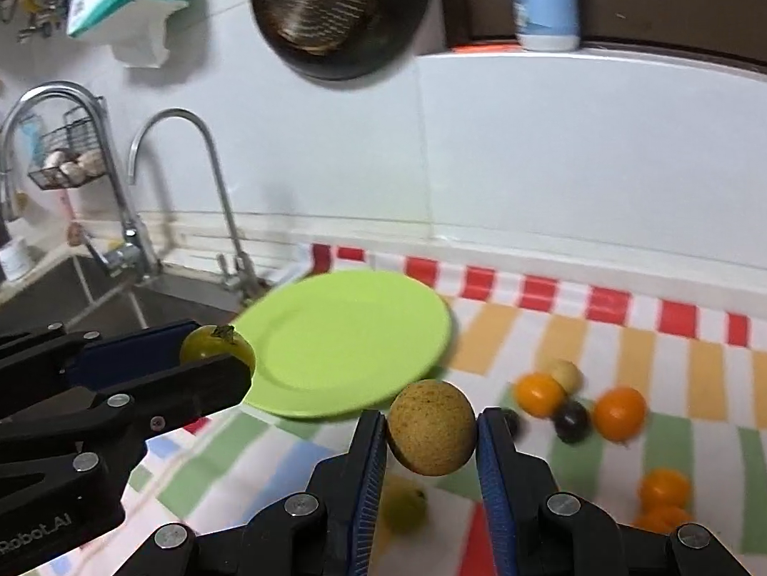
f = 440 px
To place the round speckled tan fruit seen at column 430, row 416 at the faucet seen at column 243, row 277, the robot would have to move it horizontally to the left in the image.
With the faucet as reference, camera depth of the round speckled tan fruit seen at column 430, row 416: closer.
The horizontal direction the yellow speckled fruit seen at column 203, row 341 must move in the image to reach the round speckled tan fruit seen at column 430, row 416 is right.
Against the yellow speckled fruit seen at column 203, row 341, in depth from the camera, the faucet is farther.
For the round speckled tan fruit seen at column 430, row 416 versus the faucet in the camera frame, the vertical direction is down.
